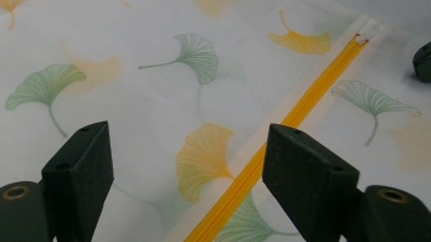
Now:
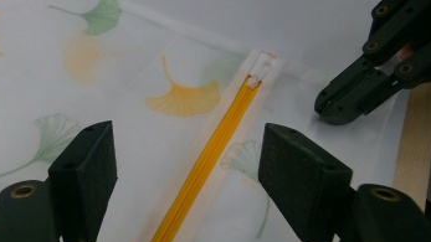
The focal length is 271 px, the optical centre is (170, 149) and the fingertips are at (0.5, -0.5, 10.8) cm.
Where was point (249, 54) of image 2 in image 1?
[358, 18]
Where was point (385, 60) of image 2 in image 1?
out of view
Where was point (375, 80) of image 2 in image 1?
out of view
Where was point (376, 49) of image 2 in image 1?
out of view
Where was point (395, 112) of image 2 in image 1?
out of view
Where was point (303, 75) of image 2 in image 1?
[407, 41]
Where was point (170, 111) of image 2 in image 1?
[289, 46]
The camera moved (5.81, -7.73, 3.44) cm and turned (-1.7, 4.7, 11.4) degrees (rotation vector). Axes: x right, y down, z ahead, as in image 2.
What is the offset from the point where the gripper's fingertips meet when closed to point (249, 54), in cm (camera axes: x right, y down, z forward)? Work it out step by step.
Match in image 1: (358, 18)
Lens distortion: small
With the camera's turn undone = (358, 18) rotated by (1.7, -4.7, -11.4) degrees = (301, -17)
Disparity in y = -17 - 54 = -71 px
Pixels from centre = -17 - 149 = -166 px
Depth = (focal length * move down - pixels from centre * move ahead) / disparity = (271 * (-7.73) - (-166) * 3.44) / (-71) = (-2094.83 - (-571.04)) / (-71) = -1523.79 / (-71) = 21.5 cm
Right of the camera = (x - centre x) * depth / focal length = (249 - 170) * 21.5 / 271 = 6.3 cm
Down from the camera = (y - centre y) * depth / focal length = (54 - 149) * 21.5 / 271 = -7.5 cm
From the fingertips = (right, down, depth) - fingertips = (6.3, -7.5, 21.5) - (0.5, -0.5, 10.8) = (5.8, -7.0, 10.7) cm
Is that point where the fingertips would close? no
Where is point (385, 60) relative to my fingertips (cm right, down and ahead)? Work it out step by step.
Match in image 1: out of view, so can't triangulate
Estimated depth ~ 16.4 cm
Right of the camera ~ 13.2 cm
Down from the camera ~ -5.5 cm
From the fingertips = (right, down, depth) - fingertips = (13.2, -5.5, 16.4) - (0.5, -0.5, 10.8) = (12.7, -5.0, 5.6) cm
Is that point where the fingertips would close? no
